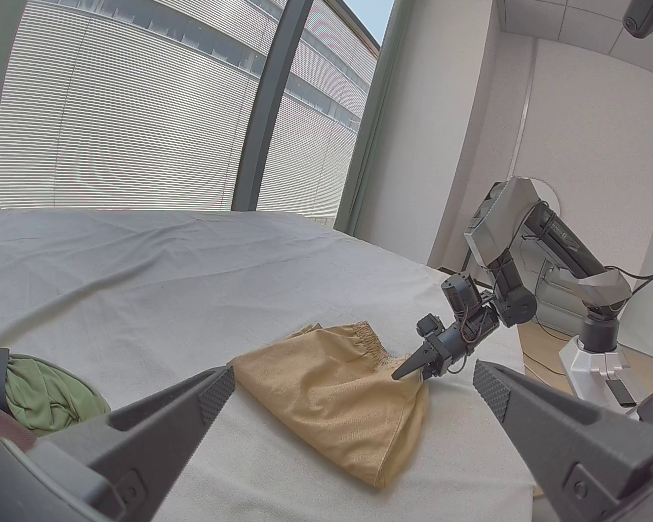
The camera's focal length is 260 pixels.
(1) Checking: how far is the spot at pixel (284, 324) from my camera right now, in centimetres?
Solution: Roughly 51.4 centimetres.
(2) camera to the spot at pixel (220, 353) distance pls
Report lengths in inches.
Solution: Roughly 15.4 inches.
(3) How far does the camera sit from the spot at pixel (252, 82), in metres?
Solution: Roughly 1.285 metres.
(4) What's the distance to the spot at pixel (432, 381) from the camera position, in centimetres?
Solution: Roughly 43.5 centimetres.
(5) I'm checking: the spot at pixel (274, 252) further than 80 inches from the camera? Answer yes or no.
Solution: No.
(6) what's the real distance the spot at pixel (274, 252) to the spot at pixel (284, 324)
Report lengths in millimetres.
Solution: Roughly 429 millimetres.
